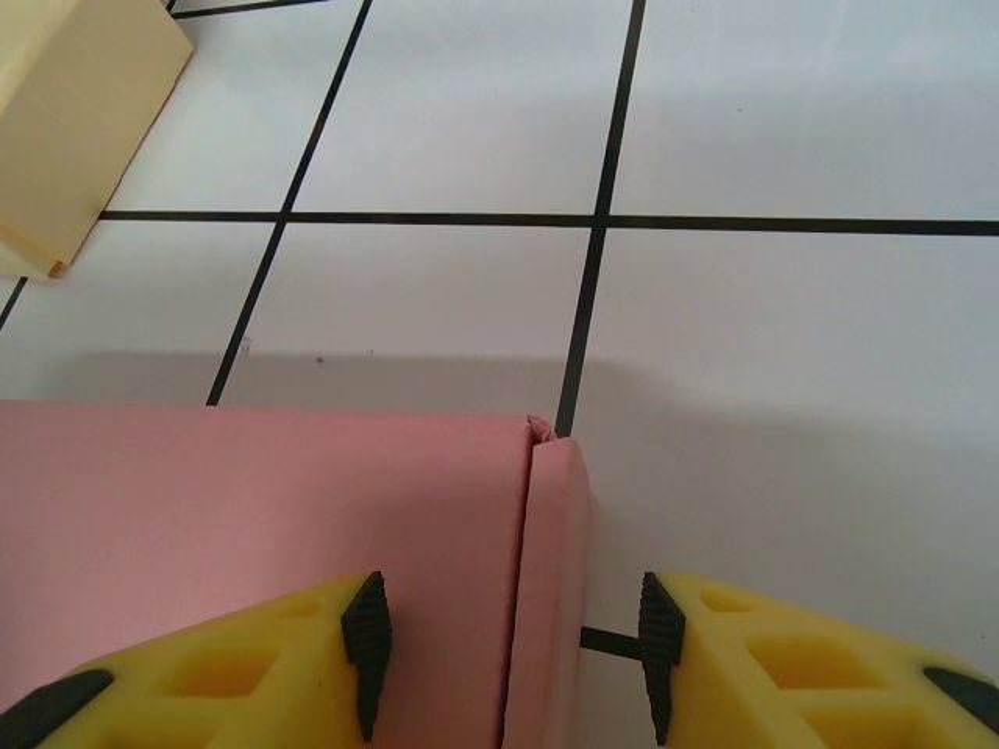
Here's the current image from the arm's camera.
the pink paper box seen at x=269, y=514 forward distance from tips along the approach axis: 33 mm.
fingertip-to-pink paper box lateral offset: Left: 50 mm.
